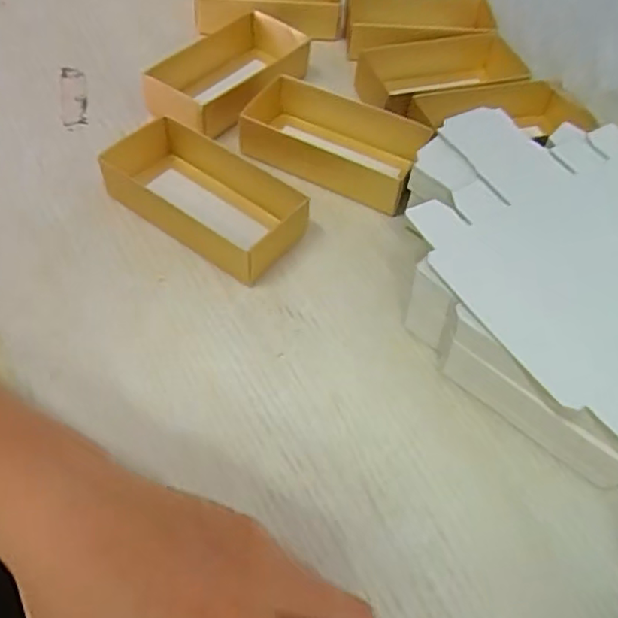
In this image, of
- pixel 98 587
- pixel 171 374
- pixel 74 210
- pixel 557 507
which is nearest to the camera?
pixel 98 587

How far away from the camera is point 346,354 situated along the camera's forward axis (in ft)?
1.044

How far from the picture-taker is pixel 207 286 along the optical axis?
33.7cm

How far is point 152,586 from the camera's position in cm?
18.4

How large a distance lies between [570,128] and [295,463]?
0.876ft

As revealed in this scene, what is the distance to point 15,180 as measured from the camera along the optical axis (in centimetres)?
38.2

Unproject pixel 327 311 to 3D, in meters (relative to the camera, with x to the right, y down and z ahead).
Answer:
(0.010, 0.001, 0.333)

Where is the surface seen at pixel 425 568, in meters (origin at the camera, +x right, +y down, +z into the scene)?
(0.050, 0.111, 0.258)

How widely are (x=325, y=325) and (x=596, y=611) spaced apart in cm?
18.0

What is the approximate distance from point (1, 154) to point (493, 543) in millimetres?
375

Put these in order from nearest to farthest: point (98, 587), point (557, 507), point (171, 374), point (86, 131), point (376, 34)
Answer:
point (98, 587) < point (557, 507) < point (171, 374) < point (86, 131) < point (376, 34)

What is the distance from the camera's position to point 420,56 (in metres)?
0.457

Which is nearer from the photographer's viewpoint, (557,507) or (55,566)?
(55,566)

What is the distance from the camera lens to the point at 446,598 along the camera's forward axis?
0.251 m

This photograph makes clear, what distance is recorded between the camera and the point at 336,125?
42.0 centimetres

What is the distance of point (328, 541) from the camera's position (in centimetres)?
26.2

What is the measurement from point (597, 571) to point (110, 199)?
0.327 meters

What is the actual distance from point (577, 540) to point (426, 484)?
0.229 feet

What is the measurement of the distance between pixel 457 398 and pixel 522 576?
0.085m

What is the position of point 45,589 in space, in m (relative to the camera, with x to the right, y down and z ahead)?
(-0.083, 0.088, 0.189)

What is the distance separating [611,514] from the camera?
0.277 metres

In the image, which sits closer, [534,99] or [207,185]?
[207,185]

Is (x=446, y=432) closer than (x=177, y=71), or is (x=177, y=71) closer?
(x=446, y=432)
